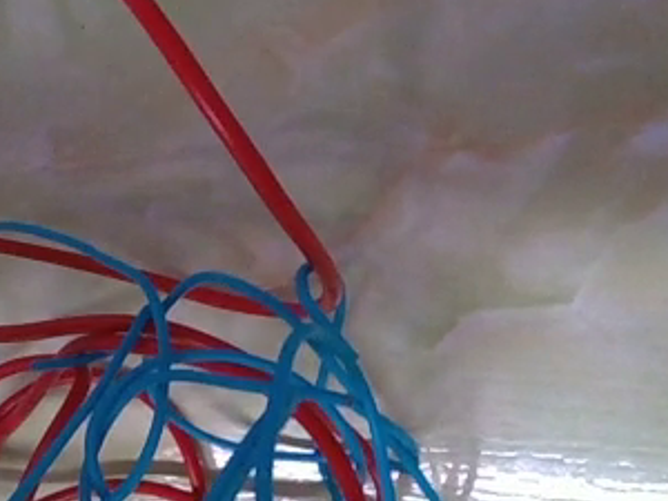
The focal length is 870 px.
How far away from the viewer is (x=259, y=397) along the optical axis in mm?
175

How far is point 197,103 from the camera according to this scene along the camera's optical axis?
0.550 ft

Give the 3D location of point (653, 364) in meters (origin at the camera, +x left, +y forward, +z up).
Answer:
(-0.054, 0.150, -0.019)

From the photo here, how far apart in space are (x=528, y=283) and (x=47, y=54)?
10.6 centimetres

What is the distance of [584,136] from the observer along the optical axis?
0.480 feet

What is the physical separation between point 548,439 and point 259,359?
56 millimetres

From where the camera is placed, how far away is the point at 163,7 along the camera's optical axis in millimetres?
166

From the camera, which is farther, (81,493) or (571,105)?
(81,493)

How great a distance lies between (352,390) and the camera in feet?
0.538

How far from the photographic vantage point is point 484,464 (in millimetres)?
162

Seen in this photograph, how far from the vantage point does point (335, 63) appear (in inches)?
6.21

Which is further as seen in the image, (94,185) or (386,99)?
(94,185)

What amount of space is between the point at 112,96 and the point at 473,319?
8.3cm

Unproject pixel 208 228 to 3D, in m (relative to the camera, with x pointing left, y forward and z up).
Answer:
(0.025, 0.172, 0.004)

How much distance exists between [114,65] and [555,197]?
0.088 metres

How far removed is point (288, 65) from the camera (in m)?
0.161

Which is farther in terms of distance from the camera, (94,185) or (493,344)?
(94,185)
